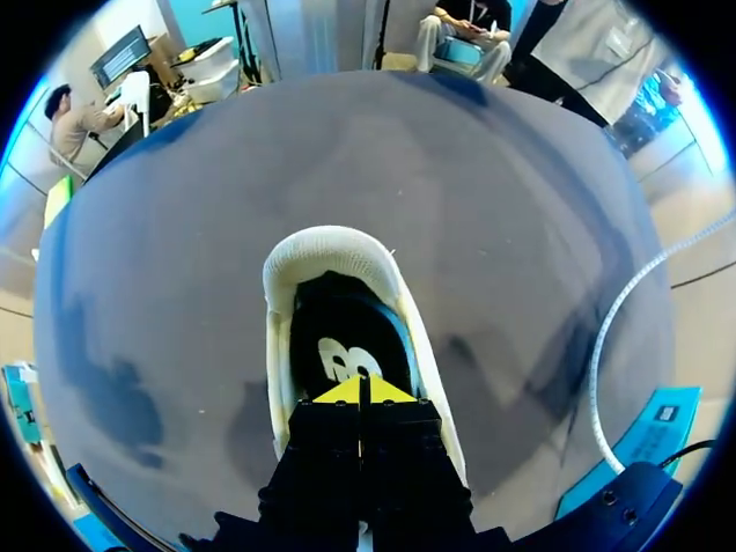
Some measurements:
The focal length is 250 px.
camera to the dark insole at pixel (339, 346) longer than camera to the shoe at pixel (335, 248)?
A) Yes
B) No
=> A
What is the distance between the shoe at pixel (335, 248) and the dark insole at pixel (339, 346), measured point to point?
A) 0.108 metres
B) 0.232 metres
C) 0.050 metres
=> C
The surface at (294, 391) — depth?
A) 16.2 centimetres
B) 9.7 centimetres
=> B
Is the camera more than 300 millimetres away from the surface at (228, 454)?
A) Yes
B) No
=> B
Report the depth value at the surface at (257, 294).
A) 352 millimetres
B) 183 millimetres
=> B
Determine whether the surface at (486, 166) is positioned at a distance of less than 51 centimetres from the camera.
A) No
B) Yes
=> B
